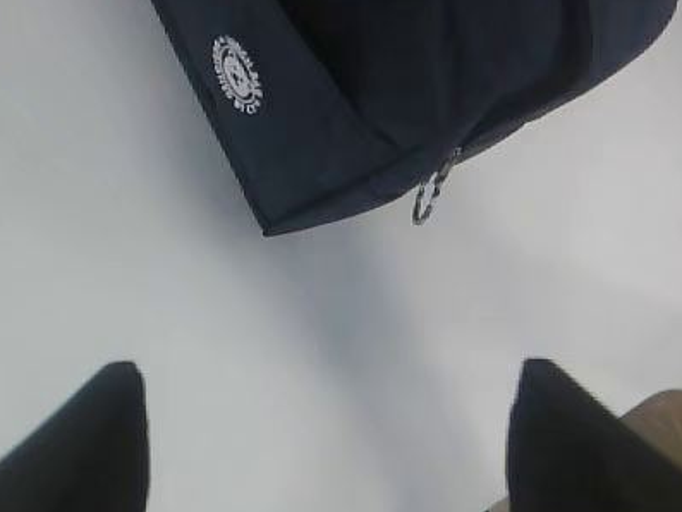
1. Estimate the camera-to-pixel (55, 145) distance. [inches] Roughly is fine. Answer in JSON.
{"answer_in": 15}
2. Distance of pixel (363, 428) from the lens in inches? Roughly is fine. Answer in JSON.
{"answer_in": 17}
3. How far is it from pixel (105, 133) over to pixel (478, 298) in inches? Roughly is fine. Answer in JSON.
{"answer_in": 8}
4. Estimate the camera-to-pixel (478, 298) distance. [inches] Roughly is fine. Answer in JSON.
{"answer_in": 18}
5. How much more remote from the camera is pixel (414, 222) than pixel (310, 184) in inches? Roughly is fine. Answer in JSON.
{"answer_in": 4}
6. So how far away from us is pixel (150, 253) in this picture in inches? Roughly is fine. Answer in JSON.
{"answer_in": 15}
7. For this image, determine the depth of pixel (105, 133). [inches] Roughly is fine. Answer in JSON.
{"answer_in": 15}
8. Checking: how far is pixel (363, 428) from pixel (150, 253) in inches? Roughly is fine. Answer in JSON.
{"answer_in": 5}
